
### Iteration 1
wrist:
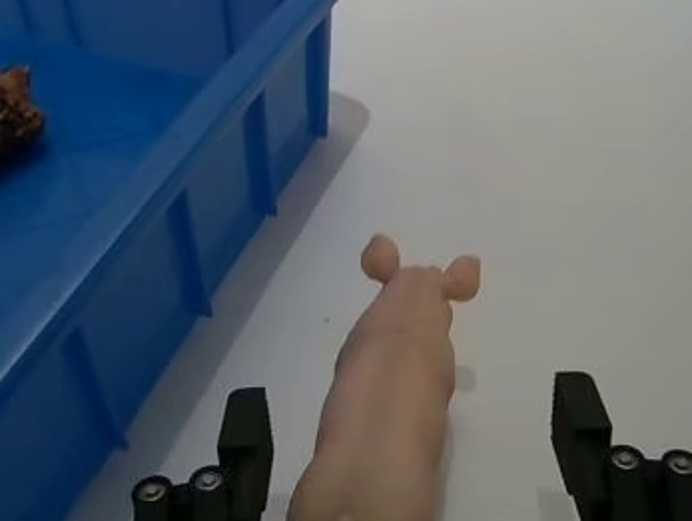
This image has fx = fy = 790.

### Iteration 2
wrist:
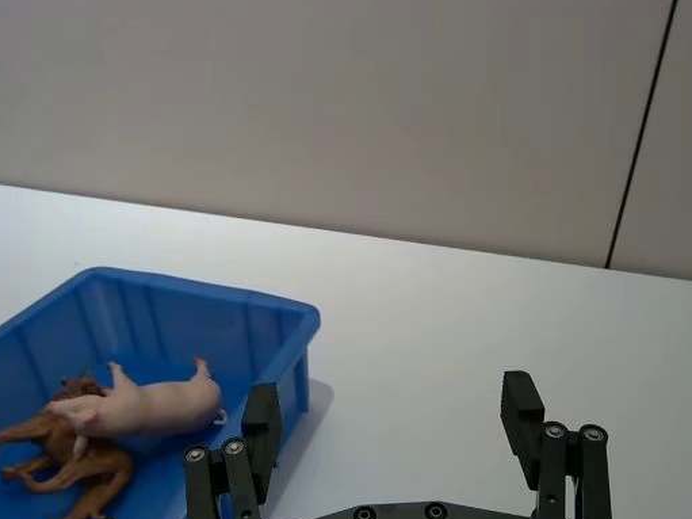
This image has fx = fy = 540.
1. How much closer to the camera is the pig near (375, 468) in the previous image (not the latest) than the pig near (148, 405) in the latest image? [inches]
6.0 inches
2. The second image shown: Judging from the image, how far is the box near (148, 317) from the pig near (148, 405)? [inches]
3.4 inches
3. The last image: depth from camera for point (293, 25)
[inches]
19.7 inches
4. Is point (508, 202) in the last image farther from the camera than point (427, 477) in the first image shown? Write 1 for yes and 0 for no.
1
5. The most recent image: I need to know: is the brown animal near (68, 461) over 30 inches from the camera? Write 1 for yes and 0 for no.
0
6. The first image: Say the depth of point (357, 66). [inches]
13.4 inches
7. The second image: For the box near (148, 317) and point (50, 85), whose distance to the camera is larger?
point (50, 85)
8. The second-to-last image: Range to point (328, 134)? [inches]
12.2 inches
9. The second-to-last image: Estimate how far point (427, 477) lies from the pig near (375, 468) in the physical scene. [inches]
0.5 inches
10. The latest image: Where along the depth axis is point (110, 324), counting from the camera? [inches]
15.5 inches
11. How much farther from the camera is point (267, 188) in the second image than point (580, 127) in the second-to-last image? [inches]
10.8 inches
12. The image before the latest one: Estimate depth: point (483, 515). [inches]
8.1 inches
